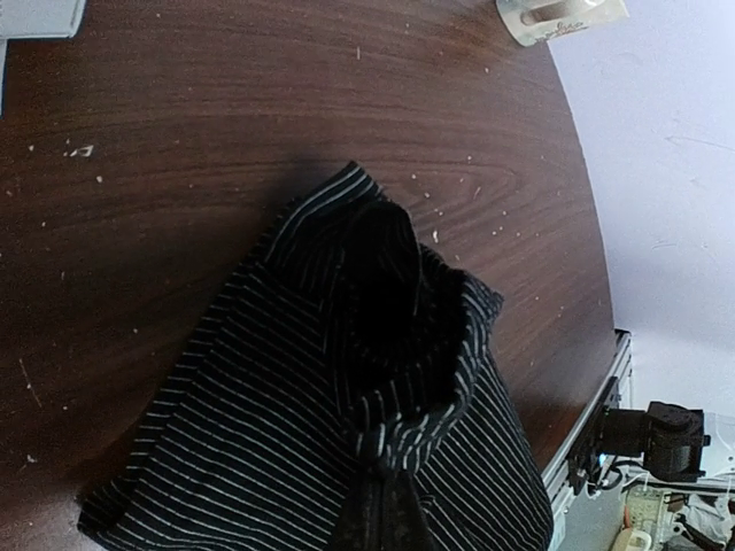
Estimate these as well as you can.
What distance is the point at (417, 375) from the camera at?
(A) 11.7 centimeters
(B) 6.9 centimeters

A

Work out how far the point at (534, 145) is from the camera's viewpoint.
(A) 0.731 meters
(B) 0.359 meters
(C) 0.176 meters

B

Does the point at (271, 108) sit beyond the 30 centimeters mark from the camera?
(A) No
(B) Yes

A

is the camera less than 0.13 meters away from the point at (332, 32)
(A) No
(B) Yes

A

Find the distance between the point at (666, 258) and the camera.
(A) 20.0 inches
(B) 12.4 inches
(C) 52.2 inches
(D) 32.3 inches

A

